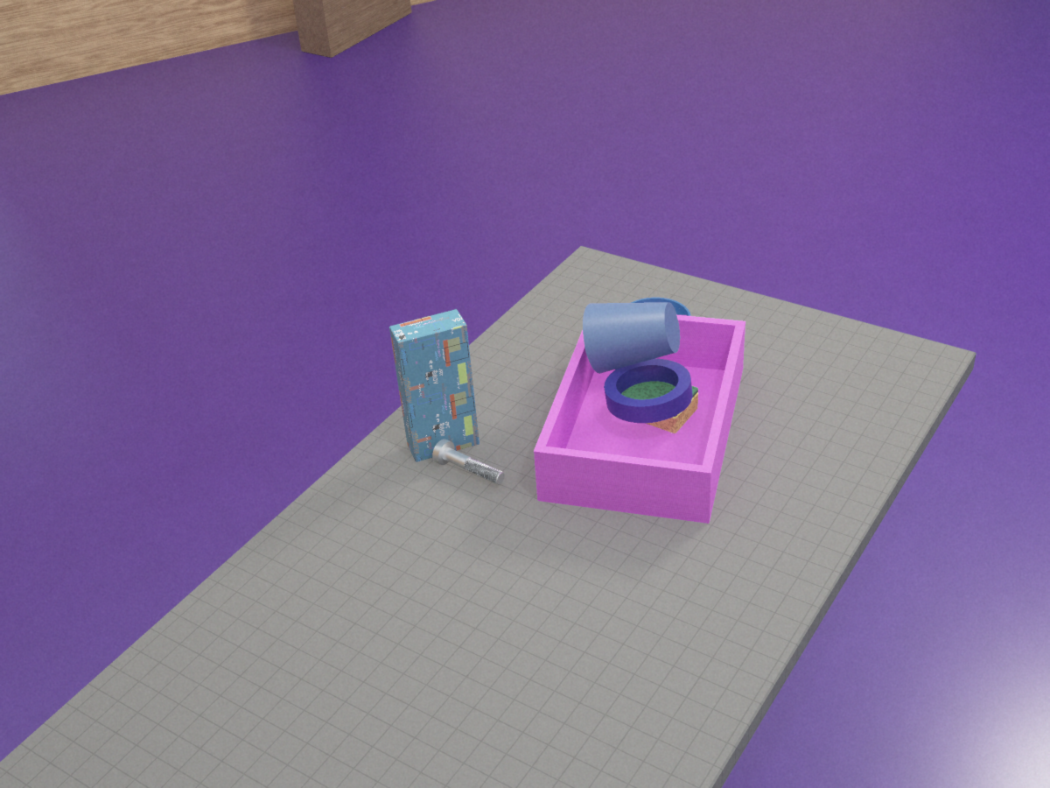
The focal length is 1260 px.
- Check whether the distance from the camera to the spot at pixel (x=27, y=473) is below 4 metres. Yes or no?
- Yes
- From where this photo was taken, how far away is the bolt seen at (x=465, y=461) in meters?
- 1.50 metres
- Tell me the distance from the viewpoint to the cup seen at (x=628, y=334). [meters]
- 1.51 metres
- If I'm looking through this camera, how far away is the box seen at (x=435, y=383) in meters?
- 1.48 metres
